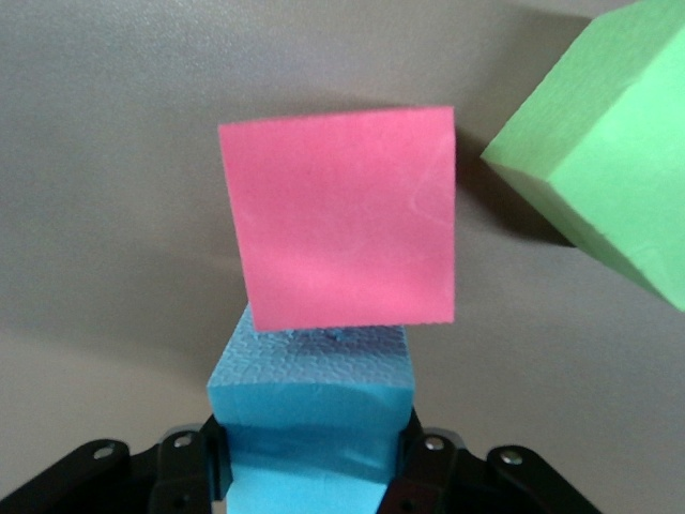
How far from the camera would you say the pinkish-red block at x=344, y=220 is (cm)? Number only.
11.1
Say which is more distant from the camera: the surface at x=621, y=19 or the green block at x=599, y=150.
surface at x=621, y=19
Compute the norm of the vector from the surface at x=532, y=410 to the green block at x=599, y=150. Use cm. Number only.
14.4
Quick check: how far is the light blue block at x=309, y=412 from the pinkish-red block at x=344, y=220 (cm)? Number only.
5.7
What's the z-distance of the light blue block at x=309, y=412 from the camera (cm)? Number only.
12.0
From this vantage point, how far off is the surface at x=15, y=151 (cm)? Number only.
16.8
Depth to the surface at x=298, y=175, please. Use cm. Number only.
10.7
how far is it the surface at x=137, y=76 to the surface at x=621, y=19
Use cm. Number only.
16.6
